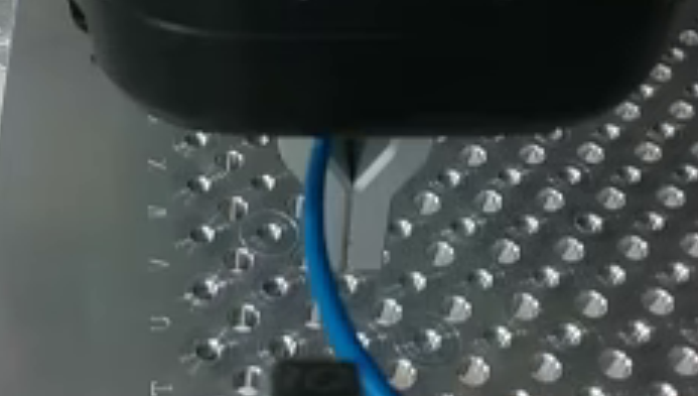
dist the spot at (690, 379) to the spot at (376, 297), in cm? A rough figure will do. 9
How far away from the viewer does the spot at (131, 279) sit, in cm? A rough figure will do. 26
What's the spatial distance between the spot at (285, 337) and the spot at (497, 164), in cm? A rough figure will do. 10
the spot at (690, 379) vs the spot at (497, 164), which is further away spot at (497, 164)
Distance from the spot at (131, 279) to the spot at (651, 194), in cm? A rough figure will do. 17
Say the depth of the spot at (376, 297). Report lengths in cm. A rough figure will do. 26
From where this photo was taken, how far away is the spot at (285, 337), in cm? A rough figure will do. 25
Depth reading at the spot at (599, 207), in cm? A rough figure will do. 30
